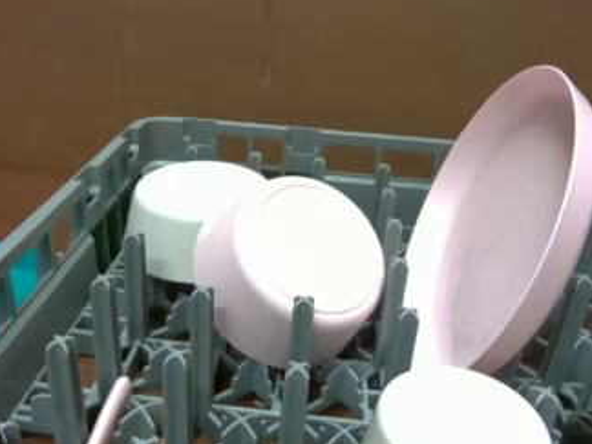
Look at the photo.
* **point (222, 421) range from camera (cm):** 32.2
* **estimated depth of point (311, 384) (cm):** 36.0
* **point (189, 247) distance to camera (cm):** 37.9
